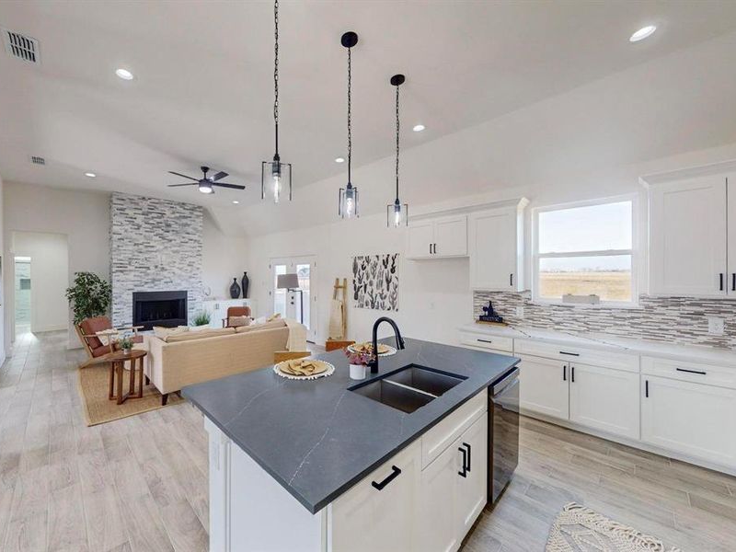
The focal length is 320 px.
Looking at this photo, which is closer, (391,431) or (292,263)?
(391,431)

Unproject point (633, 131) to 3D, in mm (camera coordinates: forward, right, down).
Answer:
(2898, 2464, -1344)

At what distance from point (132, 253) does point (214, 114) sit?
5272 mm

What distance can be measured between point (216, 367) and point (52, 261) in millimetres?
8090

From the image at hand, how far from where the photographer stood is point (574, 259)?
12.2 feet

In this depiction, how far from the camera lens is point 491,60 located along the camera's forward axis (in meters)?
2.35

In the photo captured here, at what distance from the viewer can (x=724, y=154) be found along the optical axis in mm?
2748

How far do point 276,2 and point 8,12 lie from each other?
1.77 meters

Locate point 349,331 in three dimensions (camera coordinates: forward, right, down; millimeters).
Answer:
(6313, -375, 1116)

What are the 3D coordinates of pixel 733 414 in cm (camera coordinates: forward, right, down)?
(240, 282, 107)

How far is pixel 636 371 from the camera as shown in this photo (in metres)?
2.79

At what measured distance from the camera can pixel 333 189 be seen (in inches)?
220

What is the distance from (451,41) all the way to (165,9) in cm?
184

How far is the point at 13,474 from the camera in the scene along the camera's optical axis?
2.51 meters

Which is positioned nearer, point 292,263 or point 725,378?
point 725,378

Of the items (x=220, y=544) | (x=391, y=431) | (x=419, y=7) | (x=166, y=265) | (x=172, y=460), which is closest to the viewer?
(x=391, y=431)

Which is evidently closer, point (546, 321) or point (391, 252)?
point (546, 321)

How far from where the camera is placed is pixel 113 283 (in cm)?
673

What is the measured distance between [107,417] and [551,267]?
17.8ft

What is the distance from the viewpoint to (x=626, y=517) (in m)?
2.06

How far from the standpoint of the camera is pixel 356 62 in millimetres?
2396

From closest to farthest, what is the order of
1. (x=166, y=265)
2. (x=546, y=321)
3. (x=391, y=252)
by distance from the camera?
(x=546, y=321) < (x=391, y=252) < (x=166, y=265)

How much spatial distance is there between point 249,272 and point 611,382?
28.1 feet
